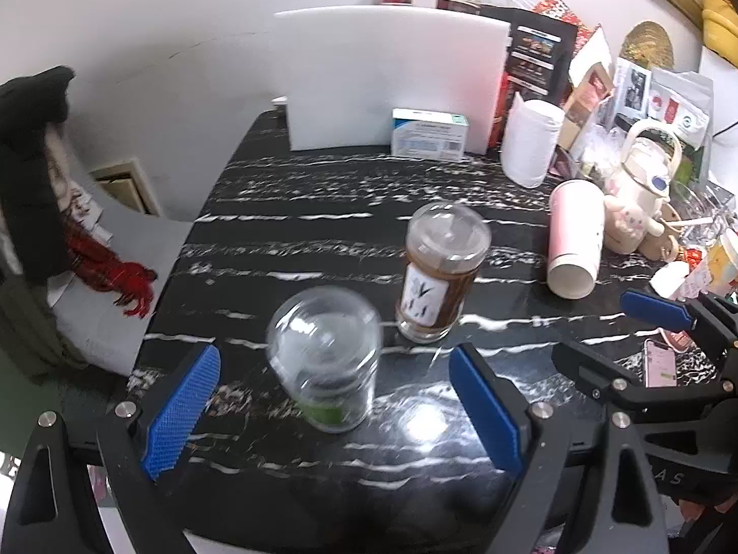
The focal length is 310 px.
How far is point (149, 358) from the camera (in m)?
0.283
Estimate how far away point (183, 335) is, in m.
0.302
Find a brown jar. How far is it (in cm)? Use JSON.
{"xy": [441, 274], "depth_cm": 20.8}
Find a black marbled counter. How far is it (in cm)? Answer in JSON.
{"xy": [316, 233], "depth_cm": 39.6}
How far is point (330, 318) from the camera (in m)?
0.161
